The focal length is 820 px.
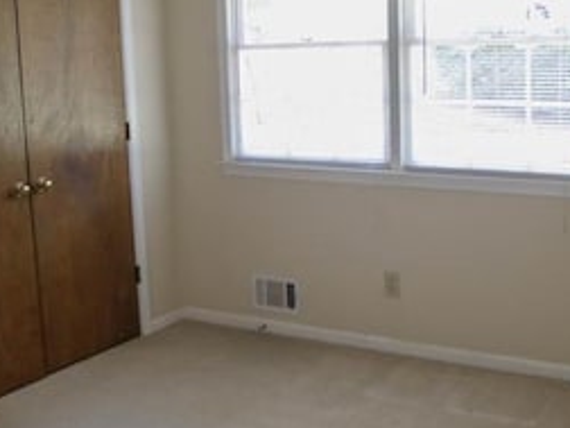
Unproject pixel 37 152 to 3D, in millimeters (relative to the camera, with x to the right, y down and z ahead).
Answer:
(-1158, -299, 4033)

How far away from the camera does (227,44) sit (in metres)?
4.44

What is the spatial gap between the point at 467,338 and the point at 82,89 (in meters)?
2.27

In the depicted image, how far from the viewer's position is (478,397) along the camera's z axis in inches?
141

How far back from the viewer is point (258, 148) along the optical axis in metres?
4.49

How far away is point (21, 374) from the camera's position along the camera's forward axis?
4.06m

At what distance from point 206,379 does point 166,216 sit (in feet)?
3.76

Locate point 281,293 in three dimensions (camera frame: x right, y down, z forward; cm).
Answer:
(-1, 42, 453)

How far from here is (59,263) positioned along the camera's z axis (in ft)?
13.8

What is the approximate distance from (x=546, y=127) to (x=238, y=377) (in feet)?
6.10

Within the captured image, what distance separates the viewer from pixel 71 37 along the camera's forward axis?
4.11m

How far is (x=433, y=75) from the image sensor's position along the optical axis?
12.4ft

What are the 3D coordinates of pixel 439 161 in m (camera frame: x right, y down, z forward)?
(0.75, -0.25, 3.86)

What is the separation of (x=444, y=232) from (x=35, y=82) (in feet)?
6.77

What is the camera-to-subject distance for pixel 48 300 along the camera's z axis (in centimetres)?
416

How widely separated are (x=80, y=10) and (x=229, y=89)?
861 millimetres

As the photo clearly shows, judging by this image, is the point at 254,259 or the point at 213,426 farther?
the point at 254,259

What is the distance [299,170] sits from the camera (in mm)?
4317

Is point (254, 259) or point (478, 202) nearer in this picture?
point (478, 202)

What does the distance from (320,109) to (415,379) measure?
143 centimetres
